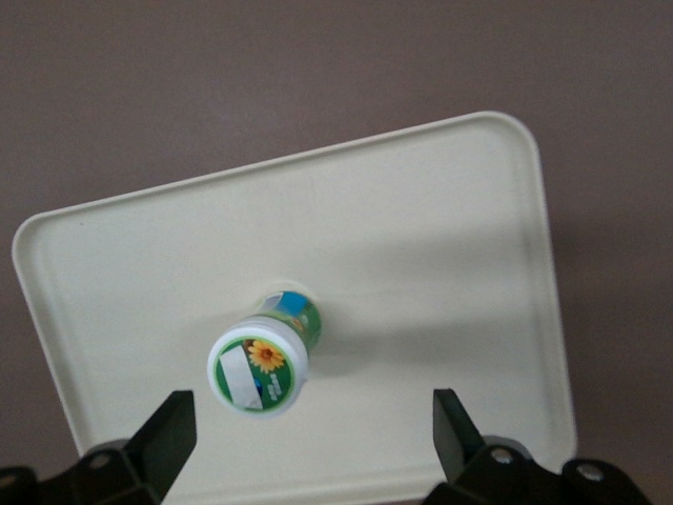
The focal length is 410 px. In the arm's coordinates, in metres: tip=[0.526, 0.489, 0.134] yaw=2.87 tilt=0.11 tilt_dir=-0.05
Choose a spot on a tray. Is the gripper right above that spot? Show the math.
Tray: pixel (412, 230)
Spot straight below the gripper: (349, 296)
Gap right in the image: about 0.045 m
Gap up in the image: about 0.048 m
Image right, in the arm's axes = (cos(yaw), sin(yaw)) = (cos(2.87), sin(2.87)) = (-0.963, 0.268)
Image up, in the arm's axes = (-sin(yaw), cos(yaw)) = (-0.268, -0.963)
Move = gap right * image right + gap up * image up = 0.045 * (-0.963, 0.268) + 0.048 * (-0.268, -0.963) = (-0.056, -0.034) m
Goal = tip + move = (0.526, 0.489) + (-0.056, -0.034) = (0.470, 0.455) m
Length of the move = sqrt((-0.056)^2 + (-0.034)^2) = 0.066 m
Lined up (within 0.02 m)? 0.066 >= 0.02, so no
